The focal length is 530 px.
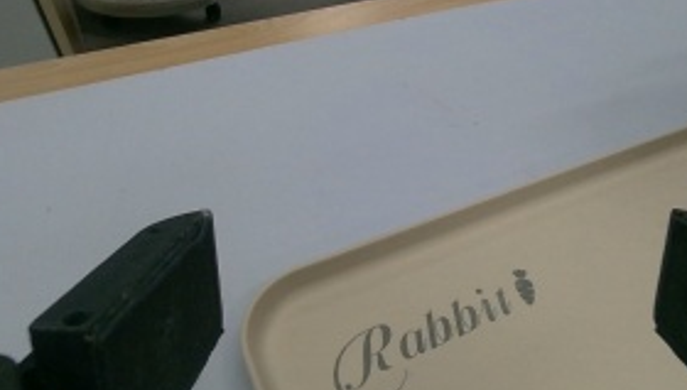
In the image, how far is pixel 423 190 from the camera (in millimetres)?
293

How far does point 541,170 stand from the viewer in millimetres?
302

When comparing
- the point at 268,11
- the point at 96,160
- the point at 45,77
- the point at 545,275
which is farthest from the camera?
the point at 268,11

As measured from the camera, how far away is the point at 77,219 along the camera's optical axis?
0.287 meters

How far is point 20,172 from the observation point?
320 millimetres

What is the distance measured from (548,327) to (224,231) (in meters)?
0.163

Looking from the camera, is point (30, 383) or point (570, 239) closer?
point (30, 383)

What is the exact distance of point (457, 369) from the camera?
20.9 centimetres

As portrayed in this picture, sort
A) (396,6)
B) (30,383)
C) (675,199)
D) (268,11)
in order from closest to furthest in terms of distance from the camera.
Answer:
(30,383) < (675,199) < (396,6) < (268,11)

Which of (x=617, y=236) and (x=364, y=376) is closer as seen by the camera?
(x=364, y=376)

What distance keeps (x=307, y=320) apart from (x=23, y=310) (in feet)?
0.416

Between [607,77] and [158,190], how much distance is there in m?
0.316

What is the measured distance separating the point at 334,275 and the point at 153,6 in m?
1.656

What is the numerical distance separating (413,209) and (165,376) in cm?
21.2

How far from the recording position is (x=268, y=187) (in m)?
0.301

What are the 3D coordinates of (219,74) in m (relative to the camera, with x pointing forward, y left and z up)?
(0.398, 0.090, 0.088)

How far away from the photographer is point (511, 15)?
1.519 ft

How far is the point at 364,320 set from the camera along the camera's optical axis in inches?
9.04

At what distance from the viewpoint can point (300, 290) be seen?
0.240m

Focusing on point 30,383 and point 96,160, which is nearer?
point 30,383

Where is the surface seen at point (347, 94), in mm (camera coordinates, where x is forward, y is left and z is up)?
(373, -3, 70)

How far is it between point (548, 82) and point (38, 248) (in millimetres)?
333

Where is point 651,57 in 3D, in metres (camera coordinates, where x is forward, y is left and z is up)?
(0.400, -0.240, 0.107)
